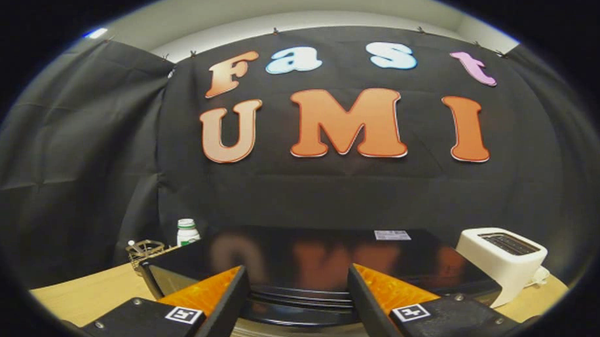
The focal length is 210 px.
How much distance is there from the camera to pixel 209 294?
0.300 ft

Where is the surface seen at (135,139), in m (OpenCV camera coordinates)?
(-0.844, -0.208, 0.829)

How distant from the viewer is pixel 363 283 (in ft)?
0.36

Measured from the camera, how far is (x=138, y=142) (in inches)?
33.48

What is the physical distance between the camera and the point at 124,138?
76.5 cm

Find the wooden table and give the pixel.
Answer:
[84,296]

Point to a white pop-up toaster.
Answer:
(504, 262)

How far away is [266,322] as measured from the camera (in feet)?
0.34

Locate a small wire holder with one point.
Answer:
(144,251)

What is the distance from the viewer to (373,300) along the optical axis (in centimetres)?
8.7

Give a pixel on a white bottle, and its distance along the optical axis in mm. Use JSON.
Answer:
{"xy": [187, 233], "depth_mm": 429}

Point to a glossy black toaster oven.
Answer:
[325, 260]

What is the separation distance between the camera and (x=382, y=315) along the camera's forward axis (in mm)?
71

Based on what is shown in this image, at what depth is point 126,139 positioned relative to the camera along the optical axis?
0.78 m

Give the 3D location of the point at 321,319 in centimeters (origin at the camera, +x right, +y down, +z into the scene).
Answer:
(1.5, 11.6, 10.6)
